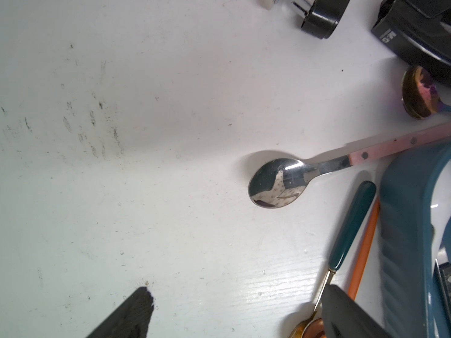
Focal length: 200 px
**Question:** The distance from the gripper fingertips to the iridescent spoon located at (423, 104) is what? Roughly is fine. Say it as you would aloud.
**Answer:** Eight inches.

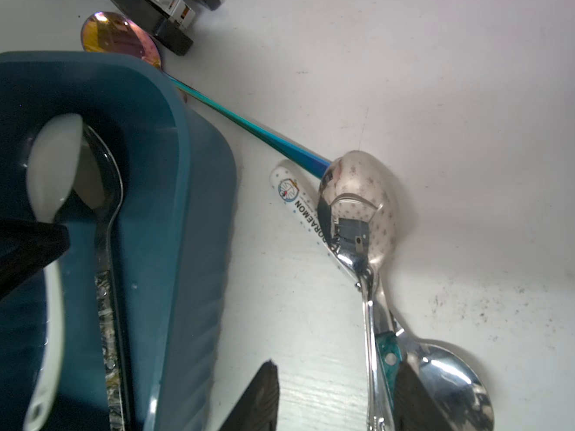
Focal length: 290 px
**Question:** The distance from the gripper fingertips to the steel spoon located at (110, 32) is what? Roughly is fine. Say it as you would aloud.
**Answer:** Ten inches.

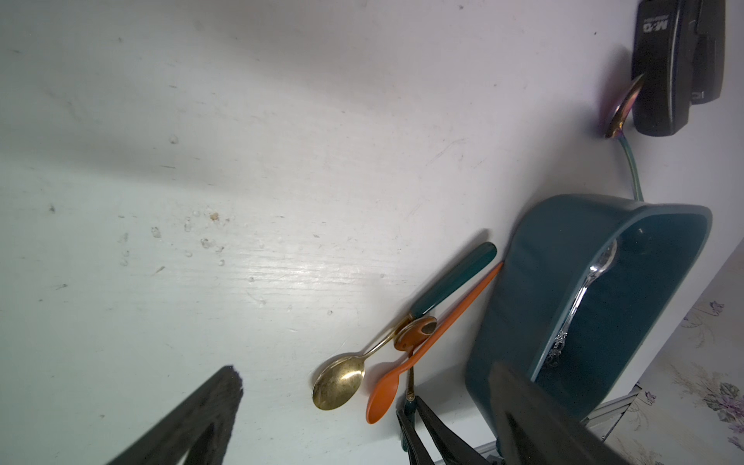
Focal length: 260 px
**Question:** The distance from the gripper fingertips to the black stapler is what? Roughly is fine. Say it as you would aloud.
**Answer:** Eleven inches.

